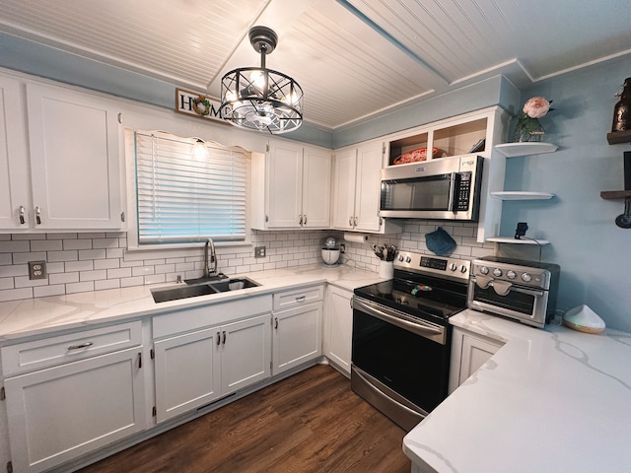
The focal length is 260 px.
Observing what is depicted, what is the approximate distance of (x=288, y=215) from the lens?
8.52ft

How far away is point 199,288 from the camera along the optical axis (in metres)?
2.20

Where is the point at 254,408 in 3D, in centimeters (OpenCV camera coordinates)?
(-47, 133, 202)

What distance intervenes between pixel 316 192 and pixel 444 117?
52.4 inches

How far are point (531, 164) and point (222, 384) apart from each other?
271cm

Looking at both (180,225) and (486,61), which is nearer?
(486,61)

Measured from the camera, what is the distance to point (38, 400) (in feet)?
4.46

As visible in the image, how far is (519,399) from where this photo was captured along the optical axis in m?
0.91

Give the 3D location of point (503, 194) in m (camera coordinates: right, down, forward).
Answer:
(1.24, -0.28, 1.72)

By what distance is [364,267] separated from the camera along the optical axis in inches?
115

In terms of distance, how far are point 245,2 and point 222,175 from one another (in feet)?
4.84

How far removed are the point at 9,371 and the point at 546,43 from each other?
3228 millimetres

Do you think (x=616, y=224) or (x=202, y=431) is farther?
(x=202, y=431)

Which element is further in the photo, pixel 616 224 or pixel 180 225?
pixel 180 225

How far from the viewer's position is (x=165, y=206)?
7.14 feet

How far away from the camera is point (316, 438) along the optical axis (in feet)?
5.82

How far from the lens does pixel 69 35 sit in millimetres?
1434

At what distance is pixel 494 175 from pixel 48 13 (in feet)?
8.67

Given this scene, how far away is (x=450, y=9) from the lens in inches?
46.8

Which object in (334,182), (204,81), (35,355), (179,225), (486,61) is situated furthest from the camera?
(334,182)

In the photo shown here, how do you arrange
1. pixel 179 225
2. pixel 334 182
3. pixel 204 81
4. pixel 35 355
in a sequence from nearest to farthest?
pixel 35 355, pixel 204 81, pixel 179 225, pixel 334 182

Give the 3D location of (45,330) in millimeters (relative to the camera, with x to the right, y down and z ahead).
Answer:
(-1356, 474, 1314)

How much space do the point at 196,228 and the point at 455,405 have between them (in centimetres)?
223
